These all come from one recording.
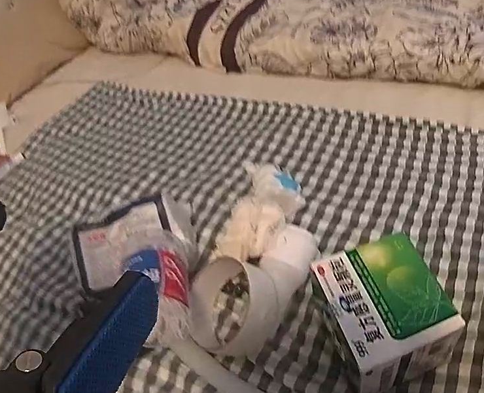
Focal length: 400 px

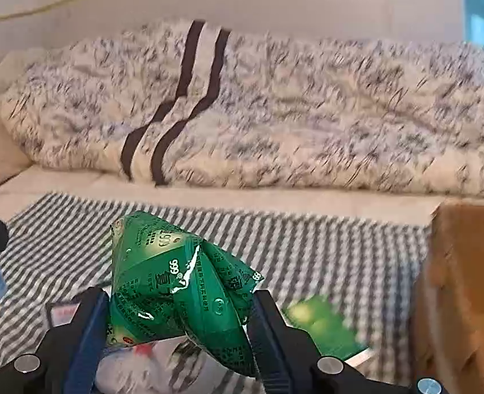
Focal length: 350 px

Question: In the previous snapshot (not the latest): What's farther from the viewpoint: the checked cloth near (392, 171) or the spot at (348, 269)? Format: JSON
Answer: {"value": "checked cloth near (392, 171)"}

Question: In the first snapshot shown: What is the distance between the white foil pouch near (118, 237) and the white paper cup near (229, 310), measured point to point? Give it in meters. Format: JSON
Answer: {"value_m": 0.134}

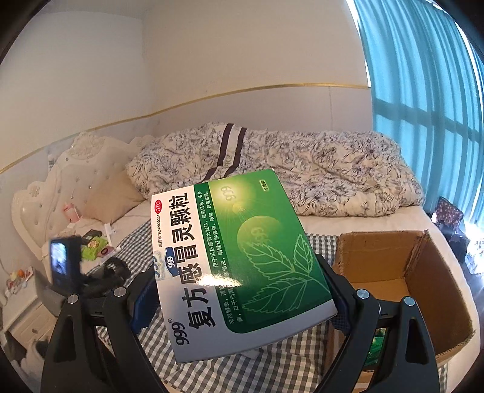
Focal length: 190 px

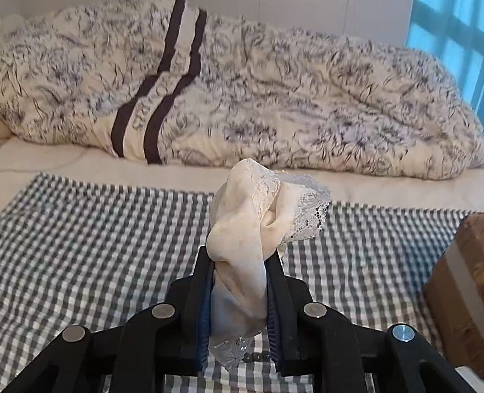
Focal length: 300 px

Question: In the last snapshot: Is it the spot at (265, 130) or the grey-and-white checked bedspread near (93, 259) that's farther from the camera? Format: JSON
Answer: {"value": "spot at (265, 130)"}

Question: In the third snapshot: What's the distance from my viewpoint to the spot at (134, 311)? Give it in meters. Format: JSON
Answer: {"value_m": 0.060}

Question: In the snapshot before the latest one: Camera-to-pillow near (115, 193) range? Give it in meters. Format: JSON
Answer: {"value_m": 0.971}

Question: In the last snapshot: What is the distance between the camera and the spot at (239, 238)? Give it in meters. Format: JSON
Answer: {"value_m": 0.102}

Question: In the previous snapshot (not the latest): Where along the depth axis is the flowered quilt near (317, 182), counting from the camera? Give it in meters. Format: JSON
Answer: {"value_m": 0.744}

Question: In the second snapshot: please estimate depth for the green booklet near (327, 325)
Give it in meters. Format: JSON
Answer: {"value_m": 0.308}

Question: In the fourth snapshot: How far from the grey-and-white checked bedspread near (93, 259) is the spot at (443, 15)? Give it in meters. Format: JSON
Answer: {"value_m": 1.769}

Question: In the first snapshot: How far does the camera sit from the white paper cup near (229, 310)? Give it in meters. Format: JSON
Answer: {"value_m": 0.359}

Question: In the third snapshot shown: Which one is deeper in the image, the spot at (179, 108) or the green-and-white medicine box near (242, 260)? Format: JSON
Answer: {"value": "spot at (179, 108)"}

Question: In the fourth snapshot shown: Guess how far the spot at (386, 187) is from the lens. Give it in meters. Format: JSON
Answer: {"value_m": 0.613}

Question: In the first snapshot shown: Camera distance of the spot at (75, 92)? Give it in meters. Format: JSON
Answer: {"value_m": 0.808}

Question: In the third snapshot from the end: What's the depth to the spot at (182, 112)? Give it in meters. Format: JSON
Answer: {"value_m": 0.943}

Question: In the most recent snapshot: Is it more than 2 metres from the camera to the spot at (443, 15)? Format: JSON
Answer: {"value": false}

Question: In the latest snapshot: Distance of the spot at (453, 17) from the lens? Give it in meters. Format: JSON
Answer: {"value_m": 1.042}

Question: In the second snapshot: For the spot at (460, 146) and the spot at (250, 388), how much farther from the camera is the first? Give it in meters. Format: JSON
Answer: {"value_m": 0.300}

